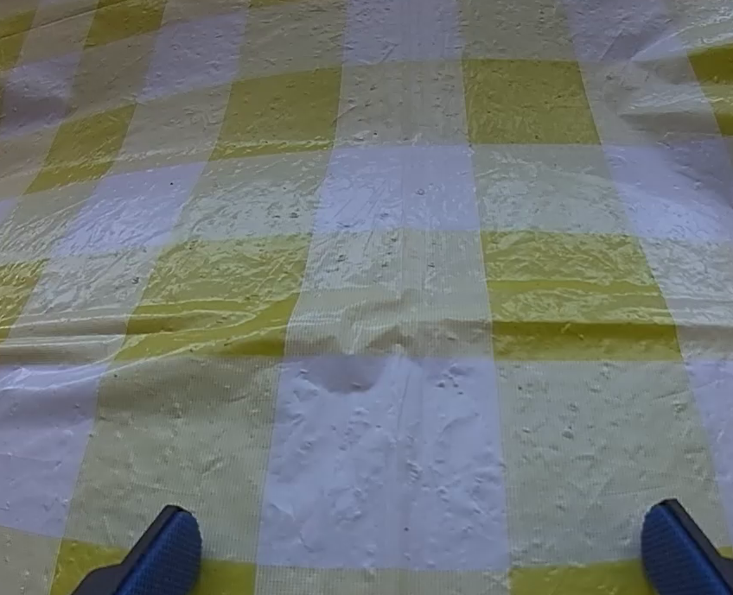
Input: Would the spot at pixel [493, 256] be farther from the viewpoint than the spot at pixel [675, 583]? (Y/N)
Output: Y
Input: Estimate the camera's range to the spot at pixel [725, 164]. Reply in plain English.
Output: From where the picture was taken, the spot at pixel [725, 164] is about 0.185 m away.
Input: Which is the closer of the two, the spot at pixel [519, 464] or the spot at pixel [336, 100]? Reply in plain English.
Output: From the camera's viewpoint, the closer of the spot at pixel [519, 464] and the spot at pixel [336, 100] is the spot at pixel [519, 464].
